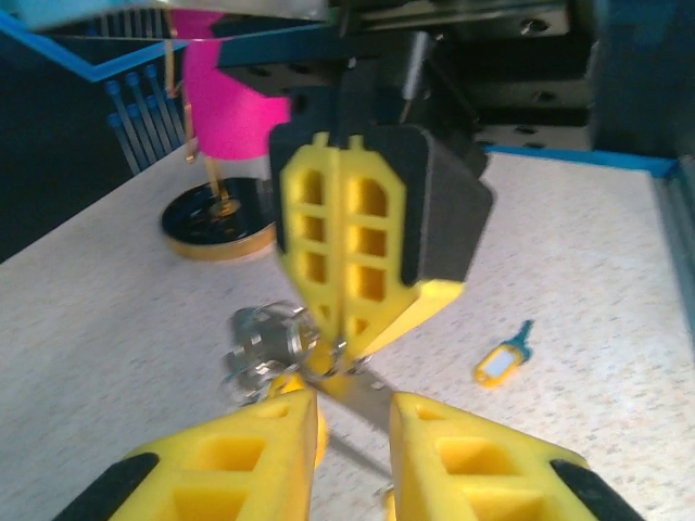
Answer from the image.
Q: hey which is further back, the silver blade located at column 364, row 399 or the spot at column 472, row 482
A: the silver blade located at column 364, row 399
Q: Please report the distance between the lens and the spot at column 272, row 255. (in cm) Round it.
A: about 47 cm
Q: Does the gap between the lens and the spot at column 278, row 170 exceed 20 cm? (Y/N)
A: N
